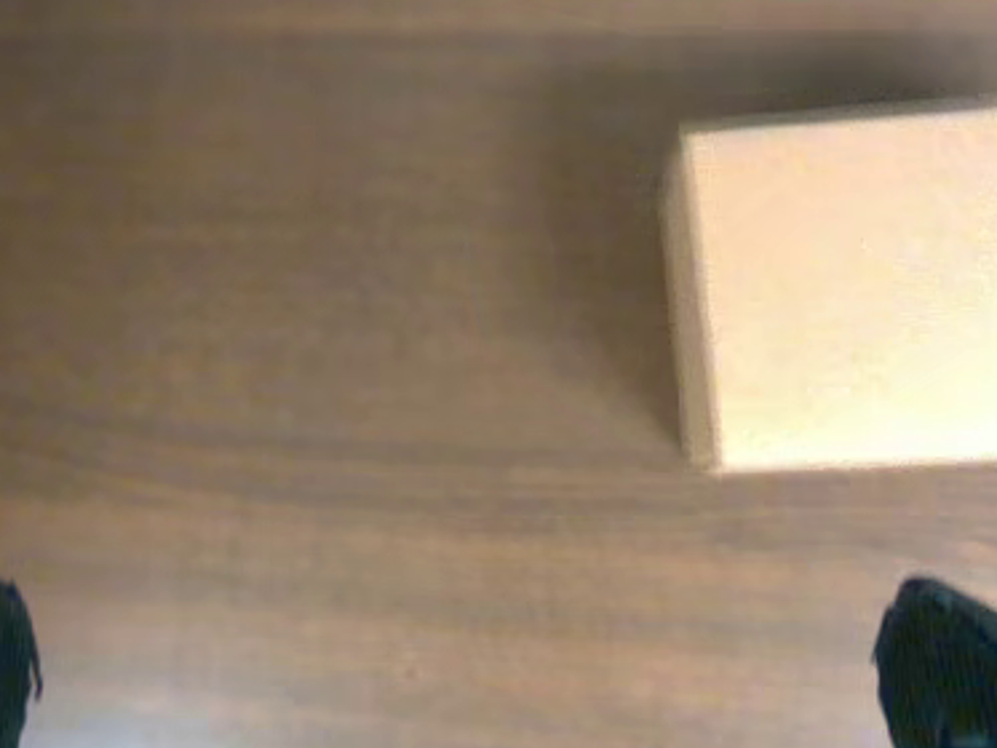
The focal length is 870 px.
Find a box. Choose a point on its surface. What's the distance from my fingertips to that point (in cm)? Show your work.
Where the fingertips would meet: at (460, 622), depth ≈ 9.5 cm
Box: at (955, 271), depth ≈ 32.7 cm
Ahead = object depth - fingertip depth = 32.7 - 9.5 = 23.2 cm
Right of the fingertips ≈ 18.5 cm
Down from the fingertips ≈ -5.0 cm
Total distance = sqrt(ahead^2 + right^2 + down^2) = sqrt(23.2^2 + 18.5^2 + (-5.0)^2) = 30.1 cm
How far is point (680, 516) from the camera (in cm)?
42.8
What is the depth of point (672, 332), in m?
0.446
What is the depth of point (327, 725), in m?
0.428
